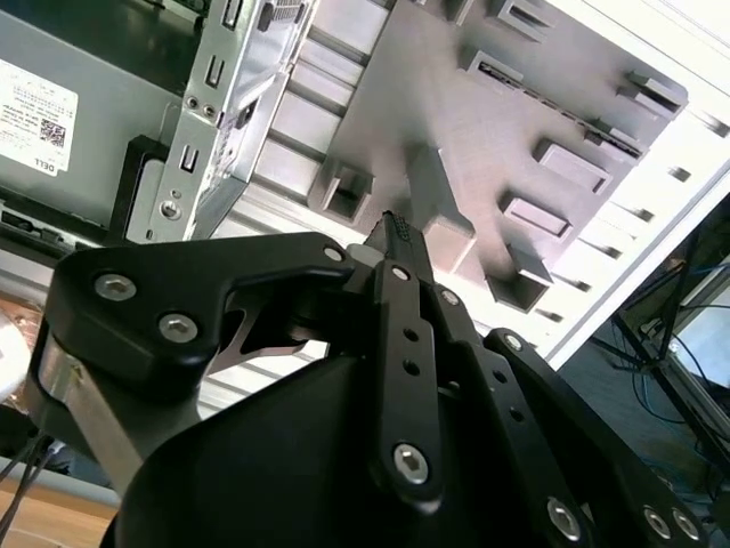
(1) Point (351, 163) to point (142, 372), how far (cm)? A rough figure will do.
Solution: Approximately 30 cm.
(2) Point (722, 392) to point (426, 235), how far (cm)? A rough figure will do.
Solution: Approximately 168 cm.
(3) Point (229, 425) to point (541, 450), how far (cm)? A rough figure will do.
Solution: Approximately 5 cm.
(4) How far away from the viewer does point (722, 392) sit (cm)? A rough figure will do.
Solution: Approximately 142 cm.
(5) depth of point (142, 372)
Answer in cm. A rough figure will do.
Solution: Approximately 7 cm.
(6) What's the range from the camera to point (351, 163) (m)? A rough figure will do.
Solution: Approximately 0.36 m.
